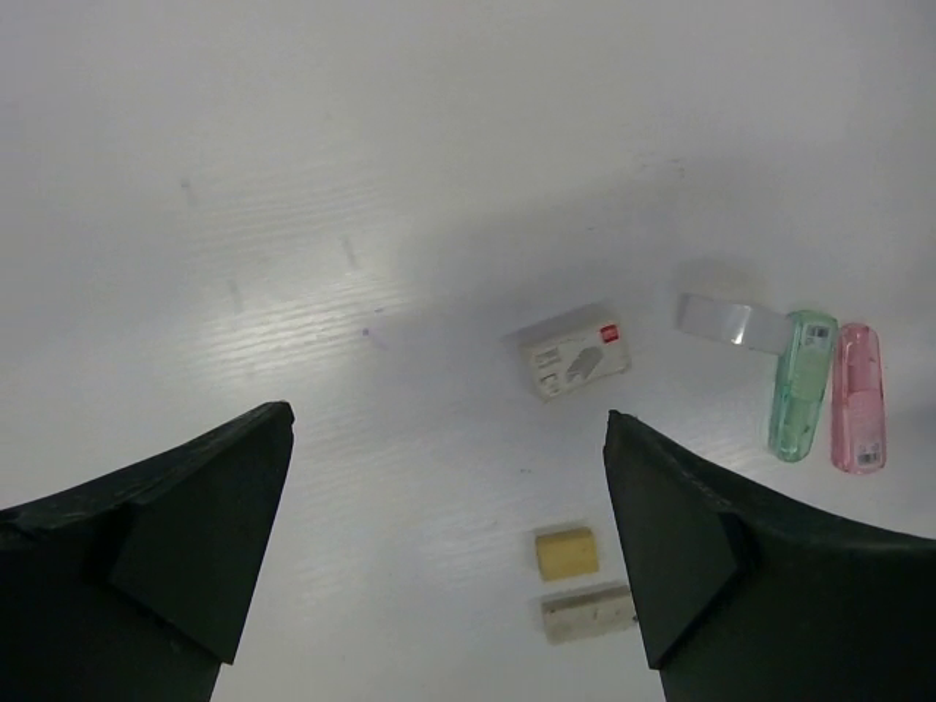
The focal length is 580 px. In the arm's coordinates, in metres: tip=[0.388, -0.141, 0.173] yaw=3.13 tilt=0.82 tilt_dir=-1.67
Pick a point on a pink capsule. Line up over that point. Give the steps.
Pink capsule: pixel (859, 439)
Going straight down, the gripper lands at: (430, 366)
Error right in the picture ≈ 0.240 m
Error up in the picture ≈ -0.041 m
Picture right, in the arm's axes = (cos(yaw), sin(yaw)) = (cos(3.13), sin(3.13)) = (-1.000, 0.012)
Picture up, in the arm's axes = (-sin(yaw), cos(yaw)) = (-0.012, -1.000)
Move = error right * picture right + error up * picture up = 0.240 * (-1.000, 0.012) + (-0.041) * (-0.012, -1.000) = (-0.240, 0.044) m
Goal = tip + move = (0.388, -0.141) + (-0.240, 0.044) = (0.148, -0.097) m
Distance to move = sqrt((-0.240)^2 + 0.044^2) = 0.244 m
Lined up already (within 0.02 m)? 0.244 >= 0.02, so no
